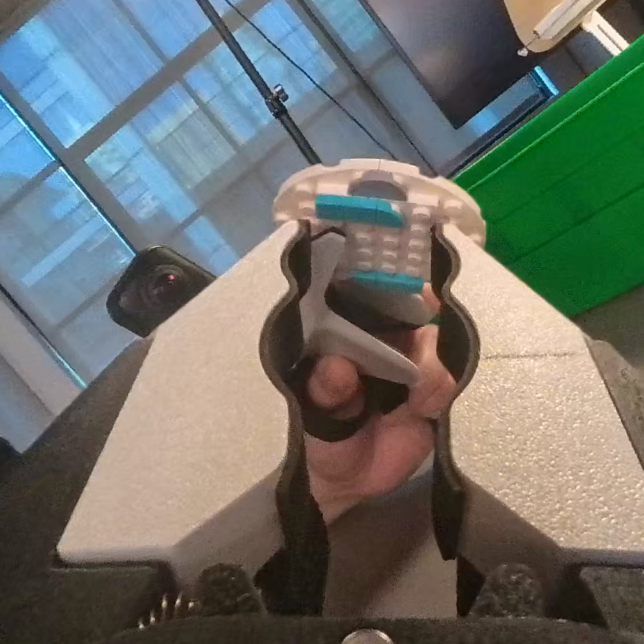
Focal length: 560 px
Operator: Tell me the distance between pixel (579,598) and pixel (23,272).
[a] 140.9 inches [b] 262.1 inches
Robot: [a] 140.9 inches
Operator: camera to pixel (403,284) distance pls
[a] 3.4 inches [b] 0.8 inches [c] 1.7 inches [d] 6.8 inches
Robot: [d] 6.8 inches
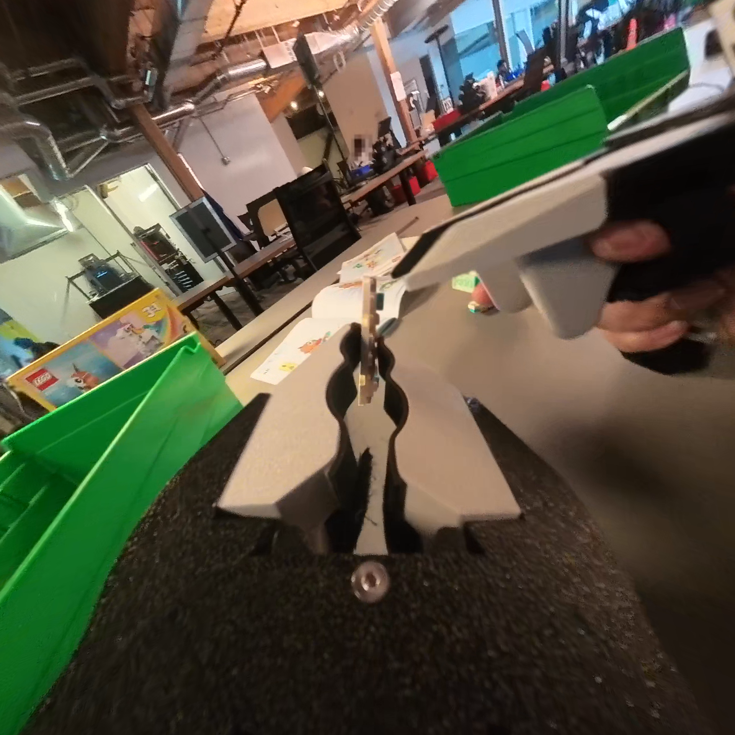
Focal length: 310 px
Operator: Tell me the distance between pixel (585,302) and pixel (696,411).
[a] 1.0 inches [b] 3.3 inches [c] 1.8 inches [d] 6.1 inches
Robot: [b] 3.3 inches
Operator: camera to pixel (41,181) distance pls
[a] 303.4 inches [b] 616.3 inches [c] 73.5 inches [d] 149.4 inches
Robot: [d] 149.4 inches
